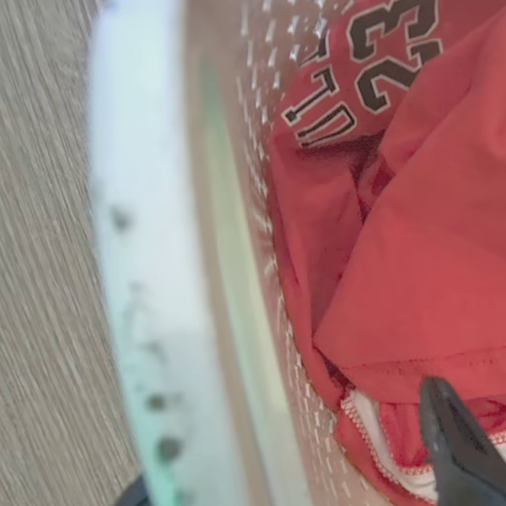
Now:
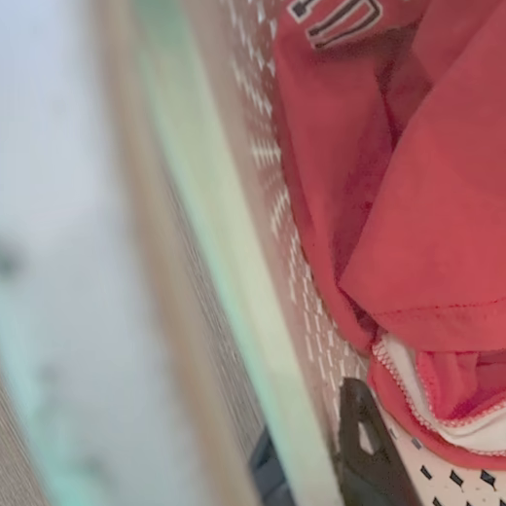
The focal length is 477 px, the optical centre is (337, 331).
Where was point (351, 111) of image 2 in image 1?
moved
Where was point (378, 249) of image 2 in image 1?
moved
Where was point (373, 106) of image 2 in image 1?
moved
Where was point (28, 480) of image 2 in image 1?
out of view
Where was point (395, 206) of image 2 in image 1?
moved
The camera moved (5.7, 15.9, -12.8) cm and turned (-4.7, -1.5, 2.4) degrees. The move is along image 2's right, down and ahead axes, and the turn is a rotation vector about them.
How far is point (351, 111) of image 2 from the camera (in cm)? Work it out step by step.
Match in image 1: it moved, so can't triangulate
Depth: about 13.8 cm
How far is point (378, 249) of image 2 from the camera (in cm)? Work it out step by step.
Match in image 1: it moved, so can't triangulate
Depth: about 13.6 cm
